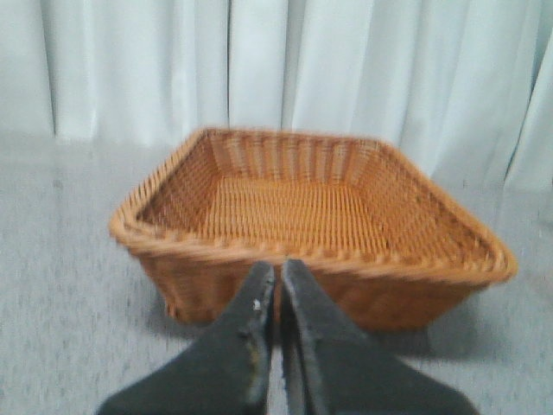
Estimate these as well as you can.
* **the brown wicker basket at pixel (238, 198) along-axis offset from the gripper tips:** 34 cm
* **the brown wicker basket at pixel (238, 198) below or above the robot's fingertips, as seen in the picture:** above
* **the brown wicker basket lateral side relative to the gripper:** left
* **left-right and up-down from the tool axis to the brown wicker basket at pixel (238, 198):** 4 cm left, 10 cm down
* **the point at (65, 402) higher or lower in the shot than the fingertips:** lower
